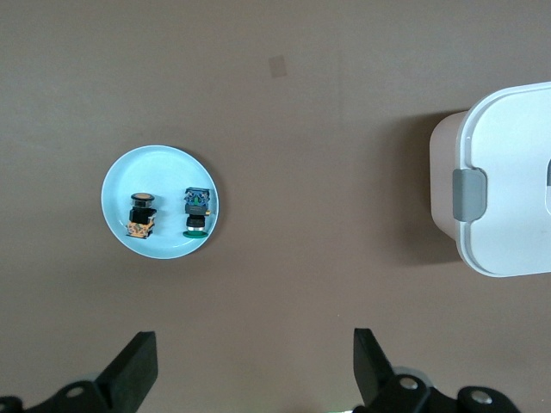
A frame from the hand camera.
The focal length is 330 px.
- In this picture, how far from the camera is the white box at (x=509, y=181) in cm? Reply in plain English.
- The camera is separated from the white box at (x=509, y=181) by 39.4 cm.
- So how far away from us is the pale blue plate at (x=159, y=168) in this picture in cm? Reply in plain English.
- The distance from the camera to the pale blue plate at (x=159, y=168) is 53.1 cm.
- Please compare the orange switch at (x=141, y=217) and the point at (x=520, y=217) and say which is nearer to the camera. Reply in plain English.
- Checking the orange switch at (x=141, y=217) against the point at (x=520, y=217), the one with less depth is the point at (x=520, y=217).
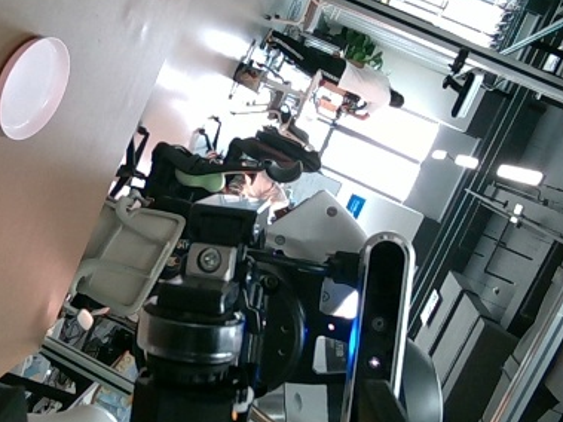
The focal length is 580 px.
- In this picture, how far from the camera is the point at (x=54, y=341) in cm? Reply in plain English.
- The camera is separated from the point at (x=54, y=341) by 155.1 cm.
- So how far away from us is the point at (x=121, y=36) in this picture in cm? Reply in plain English.
- The distance from the camera to the point at (x=121, y=36) is 118.4 cm.
- Please compare the point at (x=45, y=311) and the point at (x=31, y=419) and say which is nearer to the camera. Reply in plain English.
- Checking the point at (x=45, y=311) against the point at (x=31, y=419), the one with less depth is the point at (x=31, y=419).
